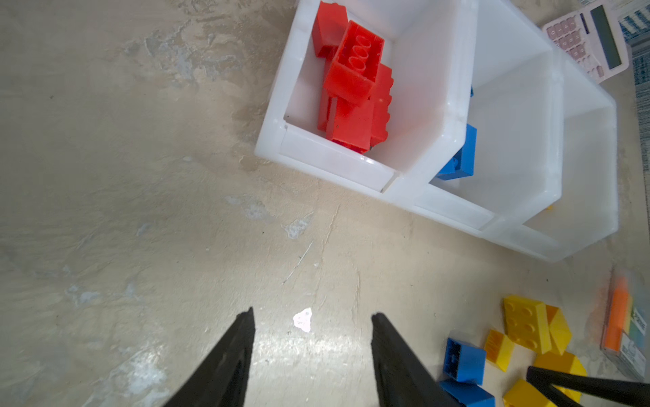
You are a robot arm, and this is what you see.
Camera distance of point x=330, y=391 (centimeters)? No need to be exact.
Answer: Approx. 19 centimeters.
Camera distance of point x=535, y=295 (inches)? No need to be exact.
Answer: Approx. 12 inches.
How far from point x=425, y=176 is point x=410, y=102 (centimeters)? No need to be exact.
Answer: Approx. 6 centimeters.
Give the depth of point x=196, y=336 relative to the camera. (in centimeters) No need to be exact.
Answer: Approx. 16 centimeters.
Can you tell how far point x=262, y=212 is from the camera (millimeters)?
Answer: Approx. 184 millimeters.
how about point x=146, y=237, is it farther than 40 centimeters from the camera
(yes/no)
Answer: No.
